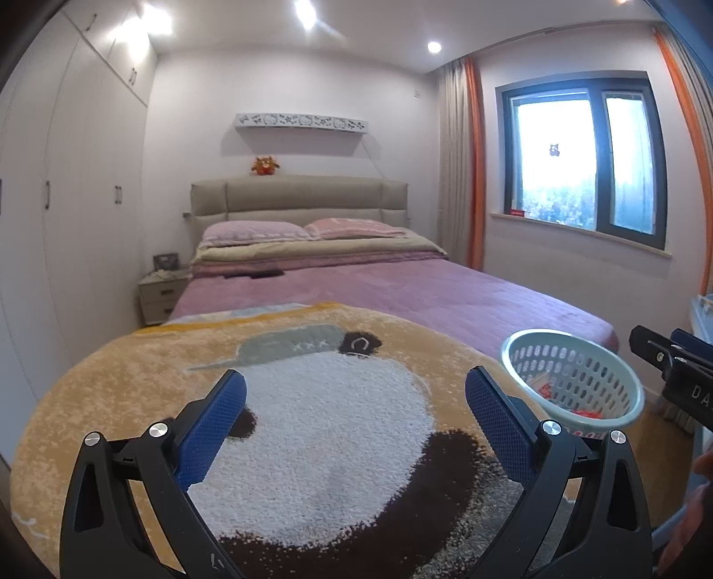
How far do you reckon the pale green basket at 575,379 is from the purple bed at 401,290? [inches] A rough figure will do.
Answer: 35 inches.
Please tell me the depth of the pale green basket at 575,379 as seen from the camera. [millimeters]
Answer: 388 millimeters.
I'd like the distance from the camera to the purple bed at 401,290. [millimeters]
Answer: 1225 millimeters.
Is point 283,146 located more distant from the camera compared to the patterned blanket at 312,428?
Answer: Yes.
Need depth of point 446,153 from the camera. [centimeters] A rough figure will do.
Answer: 247 centimeters.
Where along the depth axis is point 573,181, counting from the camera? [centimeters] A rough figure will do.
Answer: 148 centimeters.
